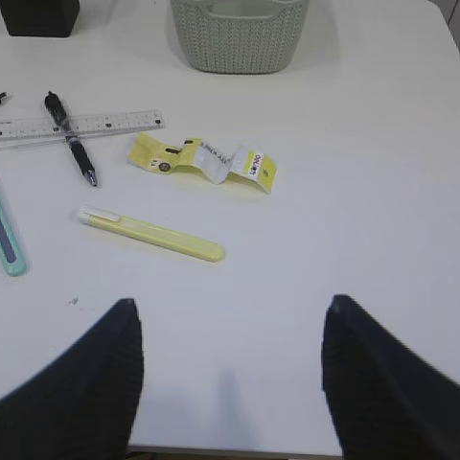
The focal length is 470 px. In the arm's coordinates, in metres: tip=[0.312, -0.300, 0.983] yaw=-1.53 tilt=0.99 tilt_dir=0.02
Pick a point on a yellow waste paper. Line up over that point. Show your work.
Yellow waste paper: at (152, 155)
Where the gripper would land: (216, 431)
Offset right in the picture ≈ -0.062 m
Offset up in the picture ≈ 0.248 m
Picture right, in the arm's axes = (cos(yaw), sin(yaw)) = (cos(-1.53), sin(-1.53)) = (0.041, -0.999)
Picture up, in the arm's axes = (-sin(yaw), cos(yaw)) = (0.999, 0.041)
Move = offset right × picture right + offset up × picture up = -0.062 × (0.041, -0.999) + 0.248 × (0.999, 0.041) = (0.245, 0.072) m
Target = tip + move = (0.312, -0.300) + (0.245, 0.072) = (0.557, -0.228) m
Distance to move = √(0.245² + 0.072²) = 0.255 m
Lined up before the move (within 0.02 m)? 0.255 ≥ 0.02, so no
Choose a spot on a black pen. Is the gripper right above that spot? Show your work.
Black pen: at (55, 107)
Where the gripper would land: (216, 431)
Offset right in the picture ≈ -0.165 m
Offset up in the picture ≈ 0.307 m
Picture right, in the arm's axes = (cos(yaw), sin(yaw)) = (cos(-1.53), sin(-1.53)) = (0.041, -0.999)
Picture up, in the arm's axes = (-sin(yaw), cos(yaw)) = (0.999, 0.041)
Move = offset right × picture right + offset up × picture up = -0.165 × (0.041, -0.999) + 0.307 × (0.999, 0.041) = (0.300, 0.177) m
Target = tip + move = (0.312, -0.300) + (0.300, 0.177) = (0.612, -0.123) m
Distance to move = √(0.300² + 0.177²) = 0.348 m
Lined up (within 0.02 m)? 0.348 ≥ 0.02, so no
